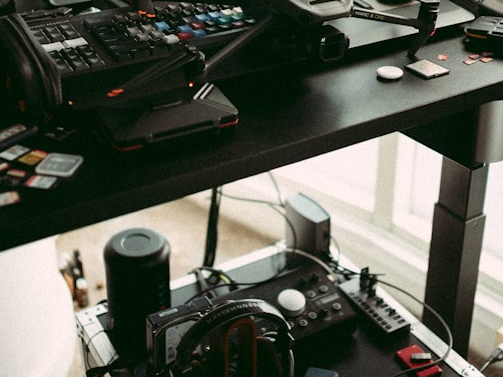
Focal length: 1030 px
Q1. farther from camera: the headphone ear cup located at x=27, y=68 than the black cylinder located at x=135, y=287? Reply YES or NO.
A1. NO.

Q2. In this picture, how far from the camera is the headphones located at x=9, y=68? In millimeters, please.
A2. 1164 millimeters.

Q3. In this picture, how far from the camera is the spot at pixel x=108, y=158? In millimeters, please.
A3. 1160 millimeters.

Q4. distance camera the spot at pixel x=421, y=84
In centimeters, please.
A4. 130.4 centimeters.

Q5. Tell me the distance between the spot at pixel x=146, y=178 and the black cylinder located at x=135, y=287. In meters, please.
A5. 0.586 meters.

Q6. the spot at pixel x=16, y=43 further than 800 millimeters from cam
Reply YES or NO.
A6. YES.

